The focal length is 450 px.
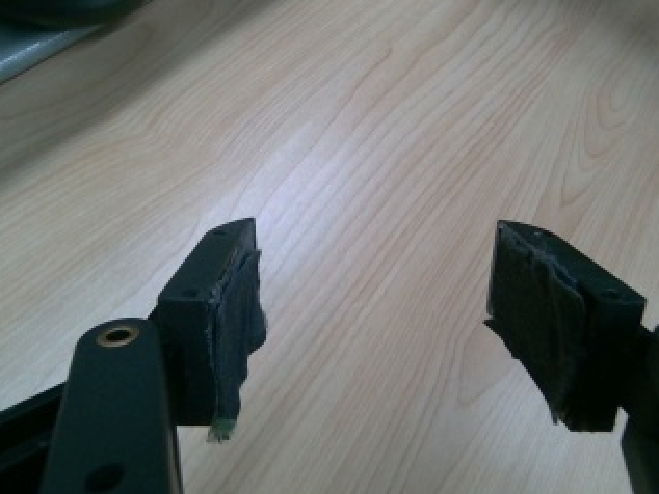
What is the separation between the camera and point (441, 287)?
0.661 ft

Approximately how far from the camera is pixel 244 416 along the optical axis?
0.160 m

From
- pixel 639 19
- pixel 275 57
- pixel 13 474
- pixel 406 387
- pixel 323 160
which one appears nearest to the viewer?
pixel 13 474

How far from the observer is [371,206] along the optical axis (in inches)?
8.30

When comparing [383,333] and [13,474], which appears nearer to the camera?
[13,474]

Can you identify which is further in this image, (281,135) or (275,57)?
(275,57)

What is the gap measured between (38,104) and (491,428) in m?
0.233

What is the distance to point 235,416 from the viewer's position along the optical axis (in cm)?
8.4

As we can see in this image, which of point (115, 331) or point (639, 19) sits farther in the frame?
point (639, 19)

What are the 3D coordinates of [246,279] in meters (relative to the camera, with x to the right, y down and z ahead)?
(-0.017, 0.007, 0.092)

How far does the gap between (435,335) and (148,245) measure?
0.123 m

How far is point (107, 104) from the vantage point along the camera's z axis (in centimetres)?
20.1

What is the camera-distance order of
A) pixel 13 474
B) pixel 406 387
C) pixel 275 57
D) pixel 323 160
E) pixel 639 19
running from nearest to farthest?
pixel 13 474, pixel 406 387, pixel 323 160, pixel 275 57, pixel 639 19

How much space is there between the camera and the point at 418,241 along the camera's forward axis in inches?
8.23

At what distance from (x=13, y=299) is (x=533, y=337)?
0.167 metres

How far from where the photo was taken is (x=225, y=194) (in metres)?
0.196

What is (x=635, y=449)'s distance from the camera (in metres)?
0.067

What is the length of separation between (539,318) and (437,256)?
12.6cm

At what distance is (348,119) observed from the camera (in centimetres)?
23.1

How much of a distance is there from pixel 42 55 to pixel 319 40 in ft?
0.444

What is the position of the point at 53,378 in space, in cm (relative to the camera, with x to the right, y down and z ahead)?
(-9.3, 4.4, 15.1)

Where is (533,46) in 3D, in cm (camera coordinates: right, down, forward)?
(13.4, -13.2, 29.5)

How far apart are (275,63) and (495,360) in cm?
18.0
